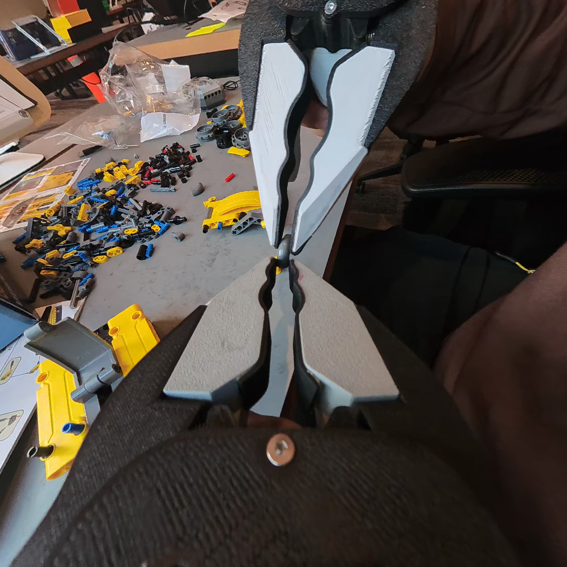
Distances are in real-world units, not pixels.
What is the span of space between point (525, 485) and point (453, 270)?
0.717ft

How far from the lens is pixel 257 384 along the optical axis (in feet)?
0.236

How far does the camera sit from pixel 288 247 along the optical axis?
141 millimetres

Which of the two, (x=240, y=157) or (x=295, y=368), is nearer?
(x=295, y=368)

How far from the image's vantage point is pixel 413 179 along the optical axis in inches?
10.35

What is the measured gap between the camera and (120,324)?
16.5 cm

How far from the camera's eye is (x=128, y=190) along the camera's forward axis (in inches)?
12.98

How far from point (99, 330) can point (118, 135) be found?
0.425 meters

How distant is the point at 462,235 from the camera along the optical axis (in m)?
0.679

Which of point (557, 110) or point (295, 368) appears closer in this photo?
point (295, 368)

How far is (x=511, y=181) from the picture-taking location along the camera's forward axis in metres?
0.223

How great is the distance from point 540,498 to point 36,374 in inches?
12.50

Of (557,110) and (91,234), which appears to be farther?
(91,234)

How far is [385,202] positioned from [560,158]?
3.624 feet

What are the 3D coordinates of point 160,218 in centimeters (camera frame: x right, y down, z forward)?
(-14.3, -7.5, 27.8)

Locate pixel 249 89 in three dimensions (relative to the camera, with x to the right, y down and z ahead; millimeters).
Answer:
(-18, -103, 127)

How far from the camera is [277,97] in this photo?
12.3 centimetres

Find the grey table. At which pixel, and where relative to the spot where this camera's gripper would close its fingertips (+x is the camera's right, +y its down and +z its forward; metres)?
[184, 285], offset (-0.092, 0.017, 0.069)

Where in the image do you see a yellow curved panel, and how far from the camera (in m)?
[233, 208], 0.242 m
